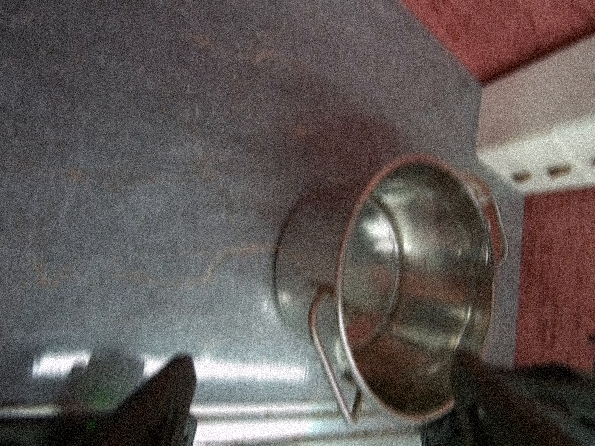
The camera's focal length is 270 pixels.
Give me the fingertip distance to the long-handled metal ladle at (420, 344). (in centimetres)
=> 37.7 centimeters.
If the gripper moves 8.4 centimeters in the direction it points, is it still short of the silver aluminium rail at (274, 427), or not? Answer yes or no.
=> Yes.
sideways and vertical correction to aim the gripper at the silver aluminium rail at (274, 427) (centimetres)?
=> Left: 6.5 centimeters, then down: 31.6 centimeters.
